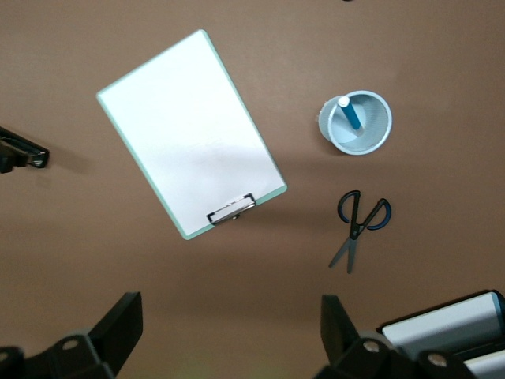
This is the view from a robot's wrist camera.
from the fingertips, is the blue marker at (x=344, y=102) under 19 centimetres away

no

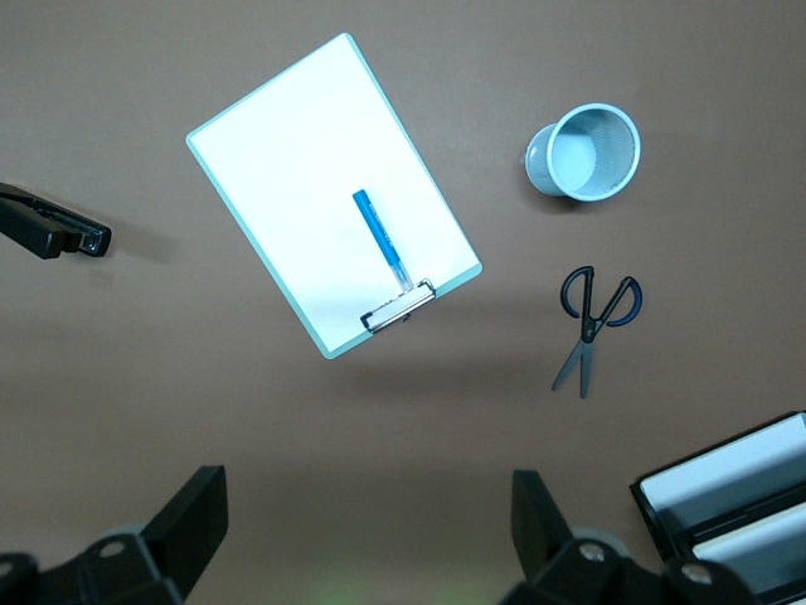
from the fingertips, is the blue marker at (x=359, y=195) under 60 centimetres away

yes

